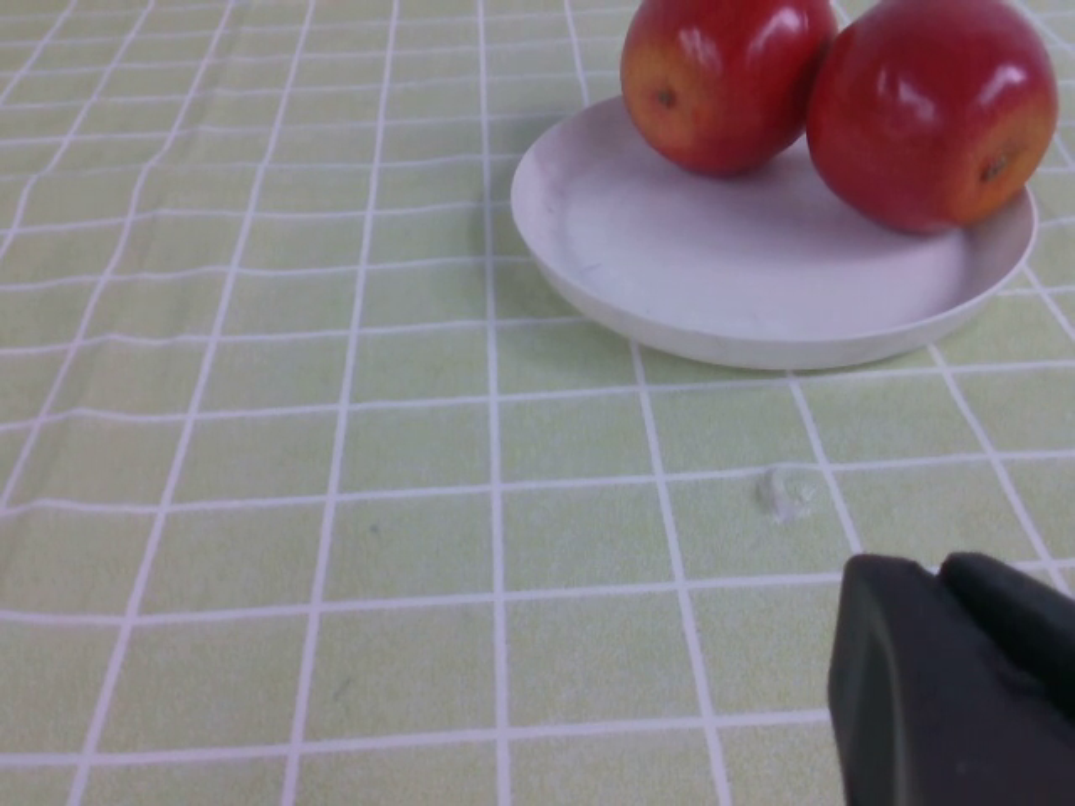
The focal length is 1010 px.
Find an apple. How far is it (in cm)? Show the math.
Location: (718, 74)
Endpoints: (622, 88), (810, 88)
Span in pixels = 810 − 622 = 188 px
Real span ≈ 7.2 cm
Depth = focal length × real span / span in pixels = 1010 × 7.2 / 188 = 38.7 cm
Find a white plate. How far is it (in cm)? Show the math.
Location: (756, 272)
Endpoints: (511, 195), (985, 303)
Span in pixels = √((985 − 511)² + (303 − 195)²) = 486 px
Real span ≈ 16.7 cm
Depth = focal length × real span / span in pixels = 1010 × 16.7 / 486 = 34.7 cm
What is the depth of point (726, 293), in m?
0.36
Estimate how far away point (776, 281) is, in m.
0.36
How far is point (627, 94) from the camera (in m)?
0.40
